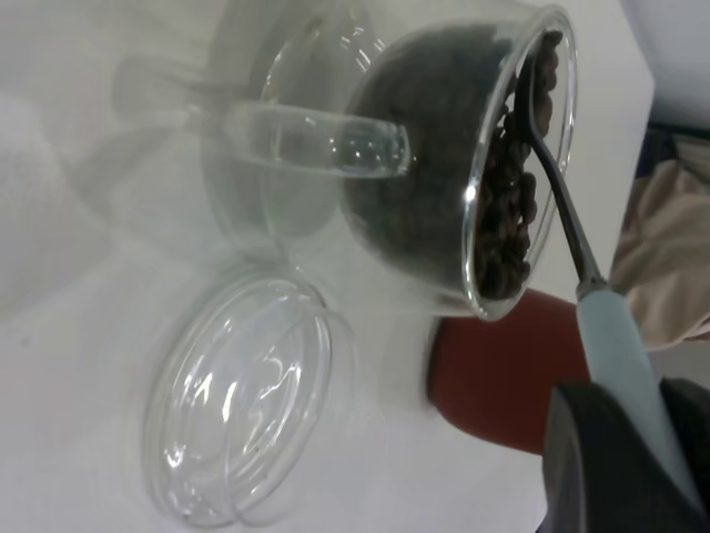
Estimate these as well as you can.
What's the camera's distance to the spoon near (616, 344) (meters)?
0.114

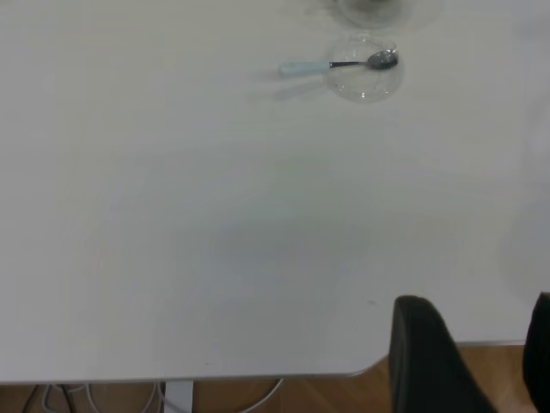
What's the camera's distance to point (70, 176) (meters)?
0.523

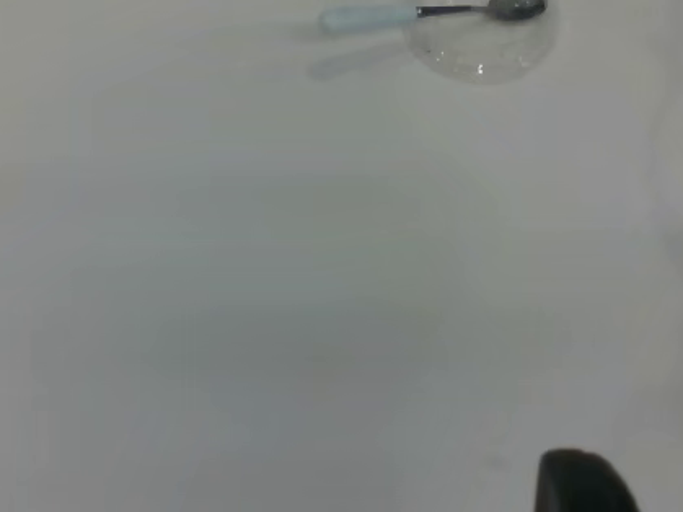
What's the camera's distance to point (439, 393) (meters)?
0.485

